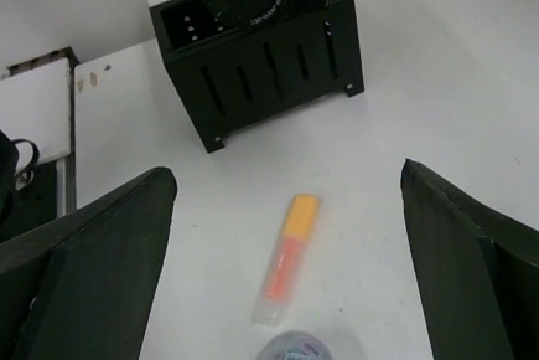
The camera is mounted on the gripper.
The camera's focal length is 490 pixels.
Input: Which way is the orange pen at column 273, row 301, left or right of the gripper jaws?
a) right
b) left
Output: b) left
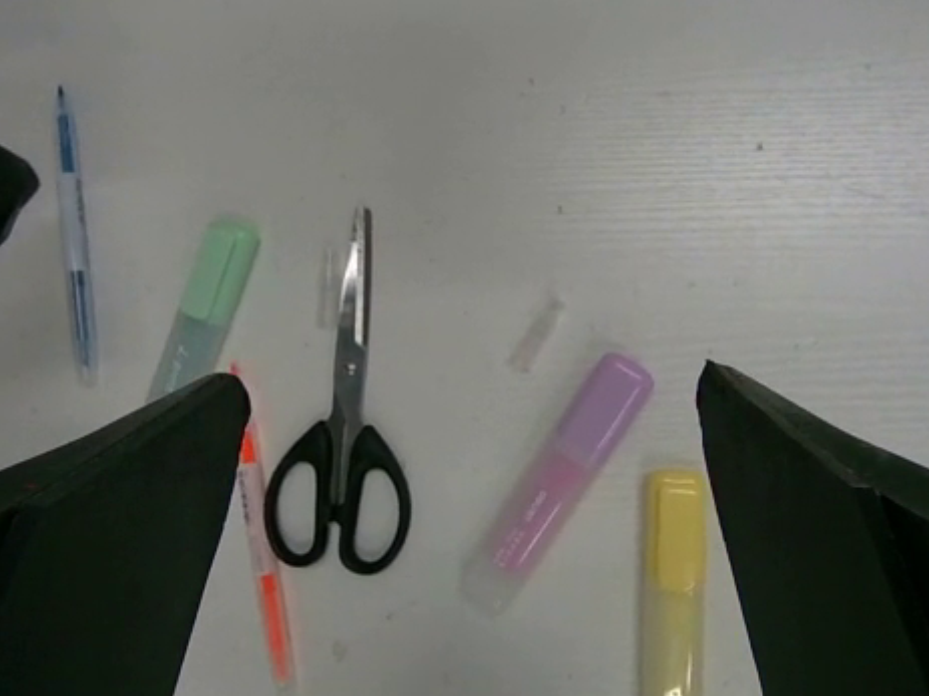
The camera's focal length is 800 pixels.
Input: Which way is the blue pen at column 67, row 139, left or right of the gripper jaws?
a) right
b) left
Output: b) left
